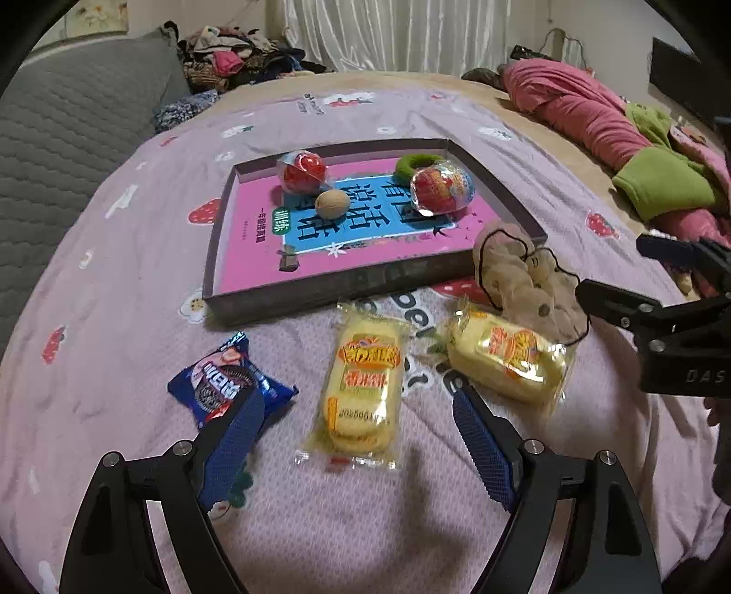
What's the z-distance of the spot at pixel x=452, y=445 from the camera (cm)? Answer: 14.6 cm
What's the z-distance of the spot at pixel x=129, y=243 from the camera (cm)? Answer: 26.9 cm
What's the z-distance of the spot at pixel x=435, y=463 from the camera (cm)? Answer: 14.1 cm
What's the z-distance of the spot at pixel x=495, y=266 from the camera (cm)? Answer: 17.4 cm
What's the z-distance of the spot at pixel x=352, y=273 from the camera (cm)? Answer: 20.0 cm
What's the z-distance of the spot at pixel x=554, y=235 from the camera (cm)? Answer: 25.9 cm
